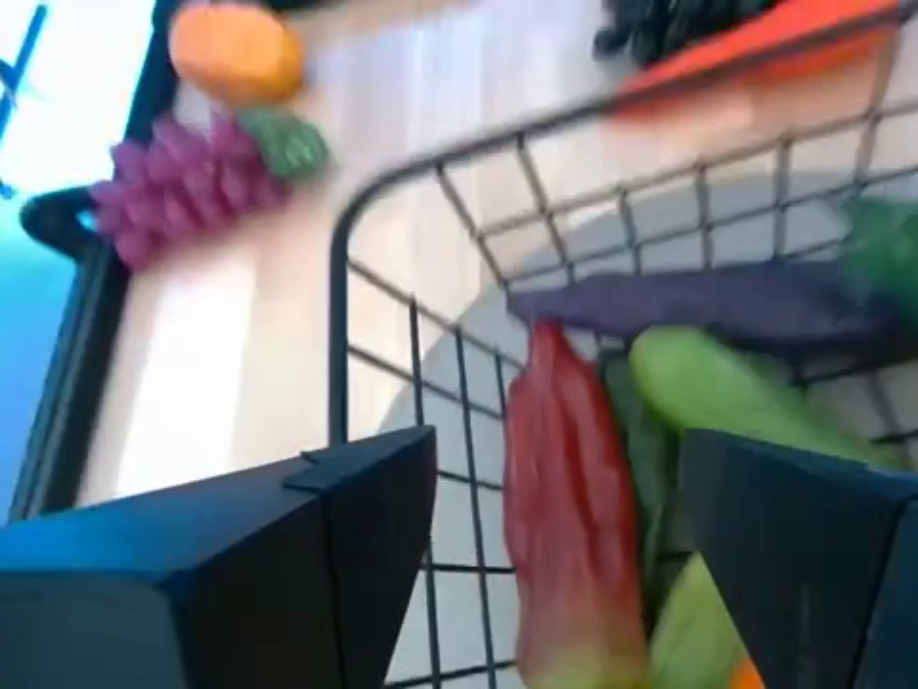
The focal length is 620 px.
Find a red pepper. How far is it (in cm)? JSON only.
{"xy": [570, 515], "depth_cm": 19.1}
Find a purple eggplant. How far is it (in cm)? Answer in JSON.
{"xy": [783, 307], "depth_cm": 21.5}
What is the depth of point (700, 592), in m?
0.191
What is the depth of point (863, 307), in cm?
20.8
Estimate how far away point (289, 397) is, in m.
0.328
